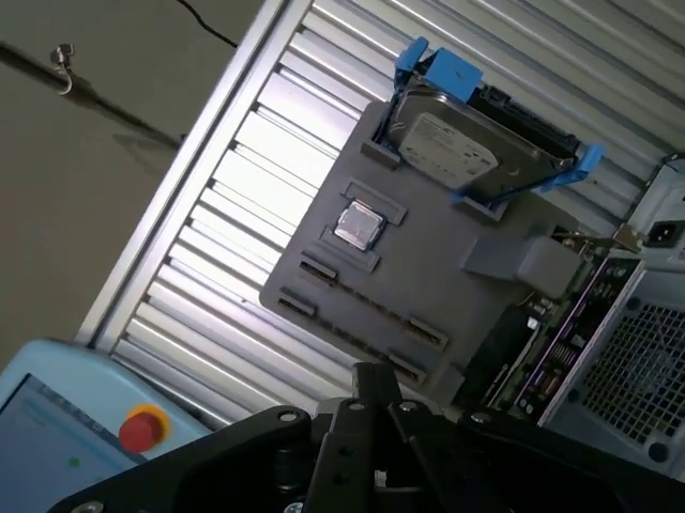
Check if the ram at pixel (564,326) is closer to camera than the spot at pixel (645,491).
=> No
